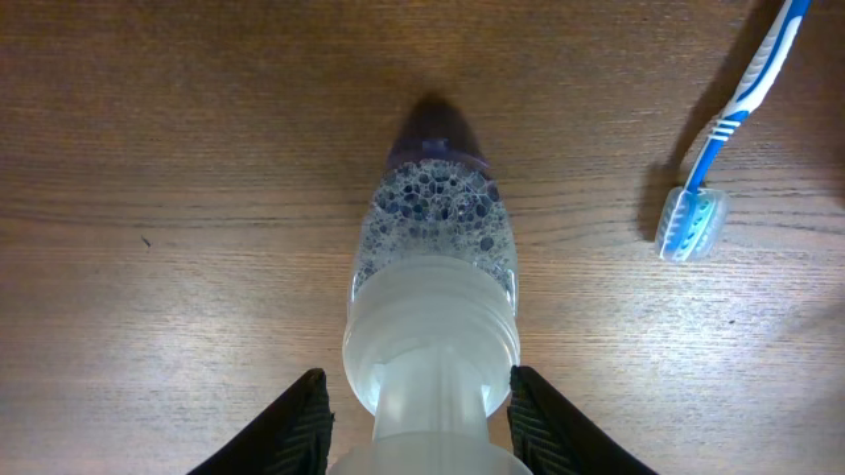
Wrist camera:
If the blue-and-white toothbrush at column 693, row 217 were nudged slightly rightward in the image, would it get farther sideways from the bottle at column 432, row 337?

yes

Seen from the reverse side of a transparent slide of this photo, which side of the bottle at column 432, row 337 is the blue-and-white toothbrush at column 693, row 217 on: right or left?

left

